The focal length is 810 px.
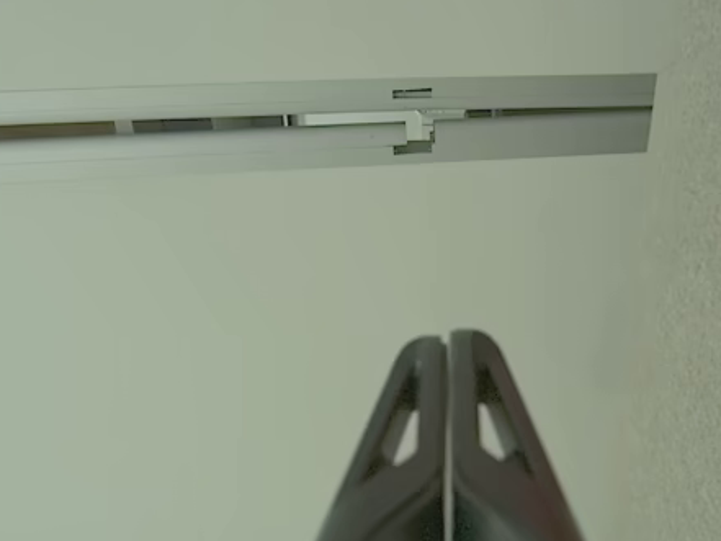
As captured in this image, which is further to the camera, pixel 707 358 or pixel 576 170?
pixel 576 170

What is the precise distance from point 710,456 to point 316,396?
2.063 feet

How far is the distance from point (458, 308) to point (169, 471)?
0.416 m

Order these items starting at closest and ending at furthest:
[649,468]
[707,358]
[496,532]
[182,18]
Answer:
[496,532] → [707,358] → [649,468] → [182,18]

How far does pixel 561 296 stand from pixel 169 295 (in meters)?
0.410

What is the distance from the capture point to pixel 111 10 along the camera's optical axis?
0.708 m

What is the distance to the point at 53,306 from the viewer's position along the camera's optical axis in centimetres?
86.1

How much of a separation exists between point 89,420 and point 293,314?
0.934ft

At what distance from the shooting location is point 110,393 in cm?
92.1

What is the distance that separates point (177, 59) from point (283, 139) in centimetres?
11.5

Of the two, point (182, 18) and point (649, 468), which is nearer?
point (649, 468)

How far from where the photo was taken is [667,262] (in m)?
0.374

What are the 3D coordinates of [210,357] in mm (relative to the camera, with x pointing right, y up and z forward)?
(-162, -95, 889)

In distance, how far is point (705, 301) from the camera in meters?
0.324

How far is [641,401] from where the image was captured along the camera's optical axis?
423mm

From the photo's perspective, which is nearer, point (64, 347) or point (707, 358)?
point (707, 358)

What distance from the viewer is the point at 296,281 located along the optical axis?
0.836 m

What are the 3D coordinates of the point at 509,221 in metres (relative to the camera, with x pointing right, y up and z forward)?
(0.150, 0.049, 0.794)

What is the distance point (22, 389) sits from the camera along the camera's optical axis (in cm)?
92.0

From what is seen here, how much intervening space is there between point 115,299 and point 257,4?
1.130 ft

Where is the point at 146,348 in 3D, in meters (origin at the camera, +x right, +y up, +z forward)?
(-0.229, -0.085, 0.886)

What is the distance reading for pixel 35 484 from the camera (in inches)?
39.40

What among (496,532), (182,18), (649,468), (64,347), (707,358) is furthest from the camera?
(64,347)
